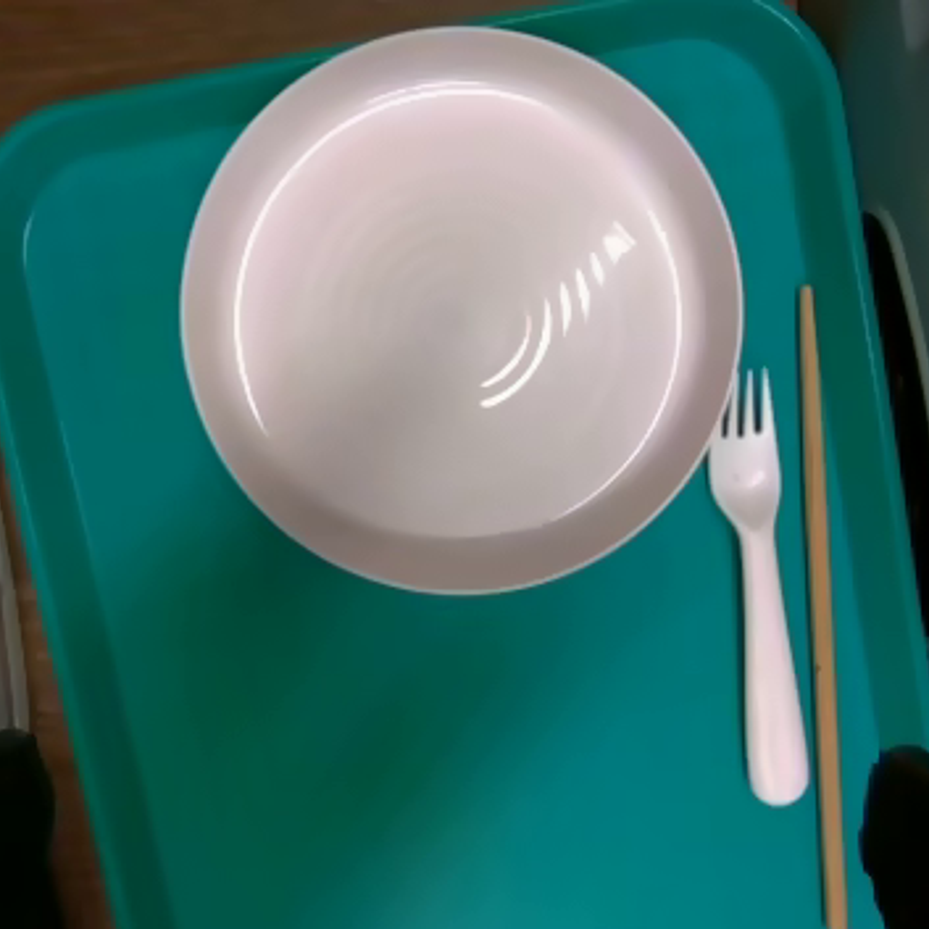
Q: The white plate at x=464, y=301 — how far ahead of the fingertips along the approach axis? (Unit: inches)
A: 8.8
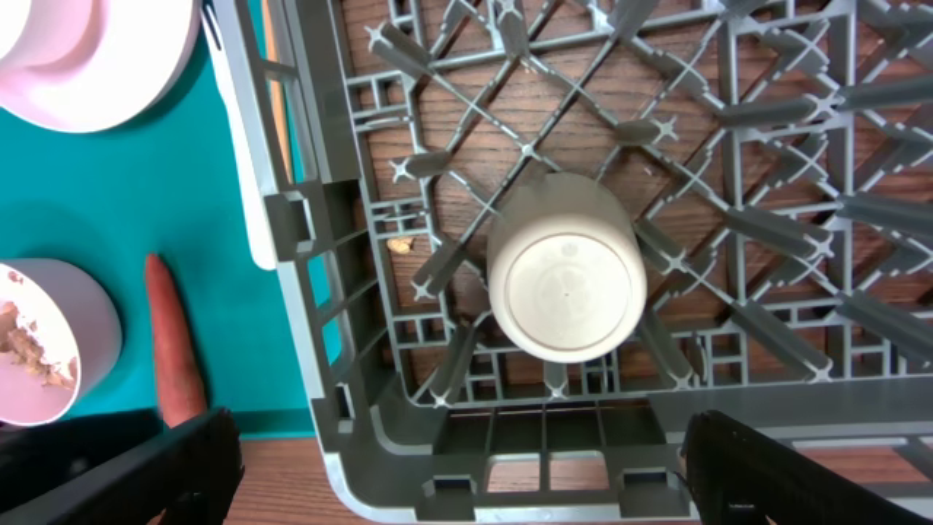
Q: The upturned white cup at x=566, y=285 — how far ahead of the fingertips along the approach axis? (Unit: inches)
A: 3.1
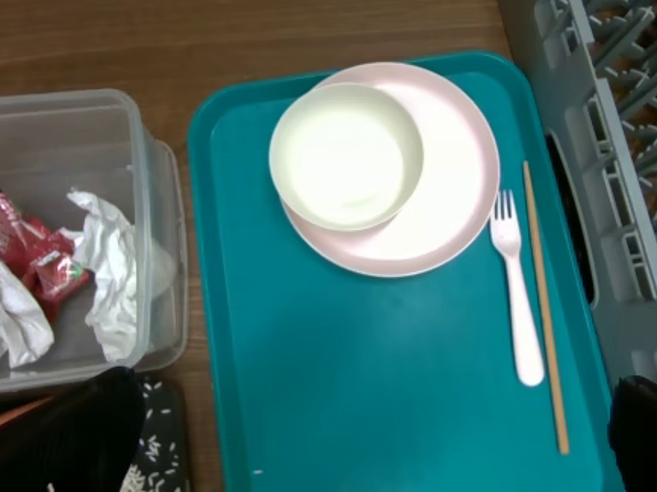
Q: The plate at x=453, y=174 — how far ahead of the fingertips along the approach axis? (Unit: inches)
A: 12.9
